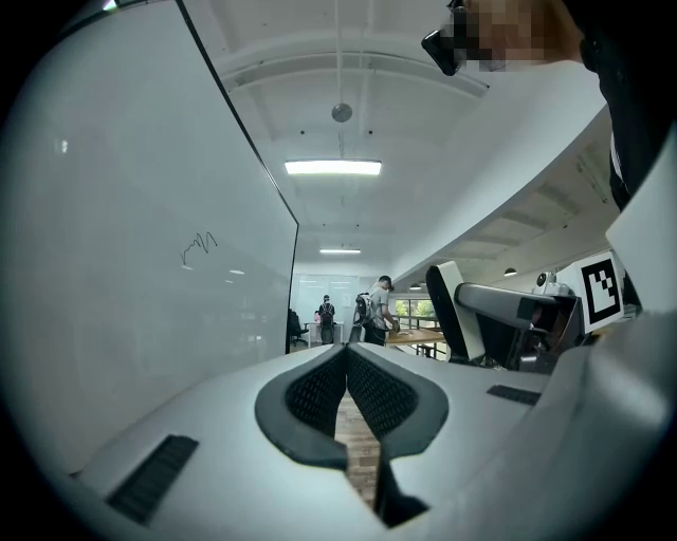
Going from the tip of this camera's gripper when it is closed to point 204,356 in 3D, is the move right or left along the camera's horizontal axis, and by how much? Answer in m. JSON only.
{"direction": "left", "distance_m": 0.369}

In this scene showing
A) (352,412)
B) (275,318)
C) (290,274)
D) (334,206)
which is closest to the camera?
(275,318)

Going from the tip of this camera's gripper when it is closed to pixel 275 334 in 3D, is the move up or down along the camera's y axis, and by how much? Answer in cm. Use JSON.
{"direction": "down", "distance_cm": 28.8}

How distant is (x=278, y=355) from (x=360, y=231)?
4742 millimetres

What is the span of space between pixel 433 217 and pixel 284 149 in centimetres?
297.7

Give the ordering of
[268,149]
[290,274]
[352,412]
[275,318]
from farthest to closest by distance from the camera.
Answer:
1. [268,149]
2. [352,412]
3. [290,274]
4. [275,318]

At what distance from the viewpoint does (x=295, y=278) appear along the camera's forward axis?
5454mm

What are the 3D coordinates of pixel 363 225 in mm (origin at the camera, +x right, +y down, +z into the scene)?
(688, -1294, 4703)

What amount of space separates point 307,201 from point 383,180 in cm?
183.3

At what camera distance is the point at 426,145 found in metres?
2.009

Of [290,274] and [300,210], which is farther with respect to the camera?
[300,210]

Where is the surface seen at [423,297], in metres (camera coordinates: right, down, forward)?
(2.757, 0.974, 4.906)

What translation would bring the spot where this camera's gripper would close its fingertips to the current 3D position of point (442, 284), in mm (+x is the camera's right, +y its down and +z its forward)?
(104, -35, 47)

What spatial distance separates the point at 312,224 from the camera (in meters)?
4.706

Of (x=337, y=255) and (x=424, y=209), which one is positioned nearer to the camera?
(x=424, y=209)

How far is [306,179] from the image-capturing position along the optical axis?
2.945m

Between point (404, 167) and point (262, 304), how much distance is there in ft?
10.320

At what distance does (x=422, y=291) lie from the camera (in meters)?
4.987

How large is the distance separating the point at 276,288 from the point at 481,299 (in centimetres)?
81.4

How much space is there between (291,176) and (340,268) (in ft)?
11.024

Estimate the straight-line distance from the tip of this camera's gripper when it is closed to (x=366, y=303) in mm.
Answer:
1942

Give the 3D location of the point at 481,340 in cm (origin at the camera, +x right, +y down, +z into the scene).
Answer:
(14.2, 7.3, 12.1)

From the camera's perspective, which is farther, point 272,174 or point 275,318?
point 272,174

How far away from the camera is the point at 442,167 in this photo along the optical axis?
2.342m

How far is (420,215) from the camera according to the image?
3.385 meters

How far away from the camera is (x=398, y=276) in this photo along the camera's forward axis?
4.734m

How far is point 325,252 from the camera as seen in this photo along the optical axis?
538.7 centimetres
